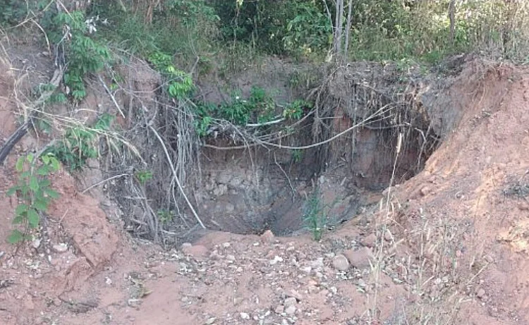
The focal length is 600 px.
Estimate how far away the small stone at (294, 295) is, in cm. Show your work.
Edge pixels: (286, 292), (302, 298)
Physical size ≈ 10.9 cm
Size in the image = √((302 - 286)² + (298 - 292)²) = 17 px
Distance from the camera = focal length · physical size / size in the image = 600 · 10.9 / 17 = 384.7 cm
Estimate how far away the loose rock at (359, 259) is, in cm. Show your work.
Edge pixels: (344, 254), (372, 254)
Physical size ≈ 19.4 cm
Size in the image = 372 - 344 = 28 px
Distance from the camera = focal length · physical size / size in the image = 600 · 19.4 / 28 = 415.7 cm
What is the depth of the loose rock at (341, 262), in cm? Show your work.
Edge pixels: (331, 263), (349, 263)
Physical size ≈ 12.3 cm
Size in the image = 349 - 331 = 18 px
Distance from the camera = focal length · physical size / size in the image = 600 · 12.3 / 18 = 410.0 cm
